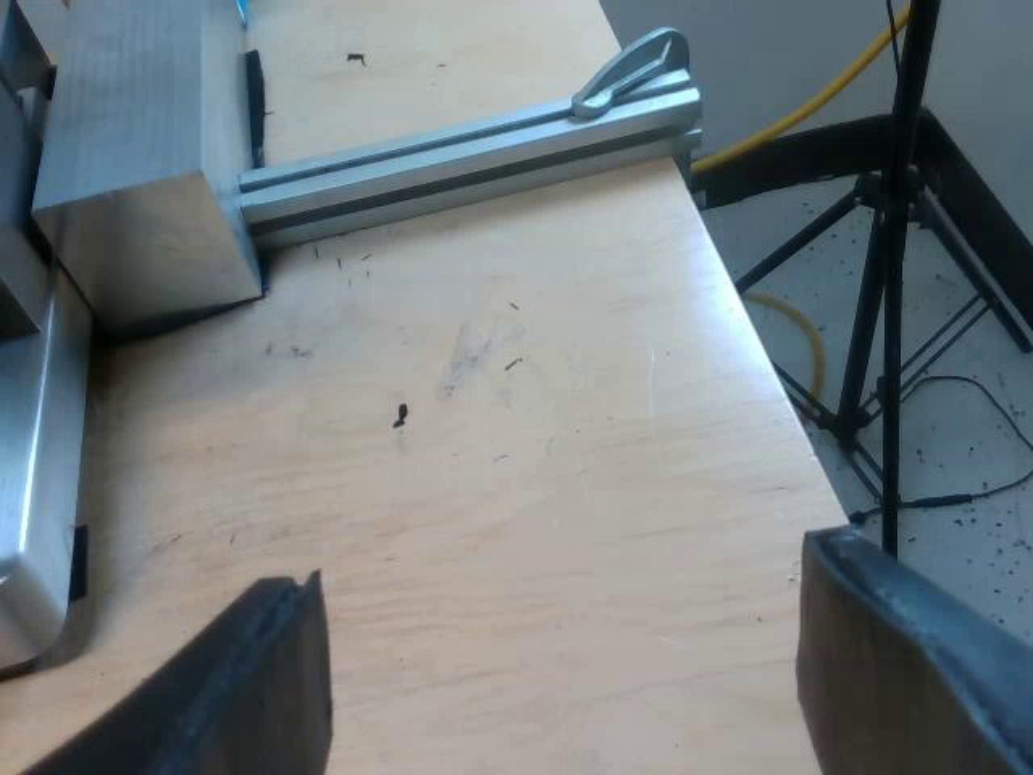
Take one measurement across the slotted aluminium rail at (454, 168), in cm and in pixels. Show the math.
Physical size ≈ 23.9 cm
Edges: (257, 237), (695, 85)
Size in the image = √((695 − 257)² + (237 − 85)²) = 464 px
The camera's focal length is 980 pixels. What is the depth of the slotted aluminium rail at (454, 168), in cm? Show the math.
Depth = focal length × physical size ÷ size in the image = 980 × 23.9 ÷ 464 = 50.5 cm
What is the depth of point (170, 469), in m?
0.435
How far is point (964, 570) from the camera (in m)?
1.179
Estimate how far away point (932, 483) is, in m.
1.261
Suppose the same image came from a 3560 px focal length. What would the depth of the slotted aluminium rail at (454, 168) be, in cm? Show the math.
Depth = focal length × physical size ÷ size in the image = 3560 × 23.9 ÷ 464 = 183.4 cm
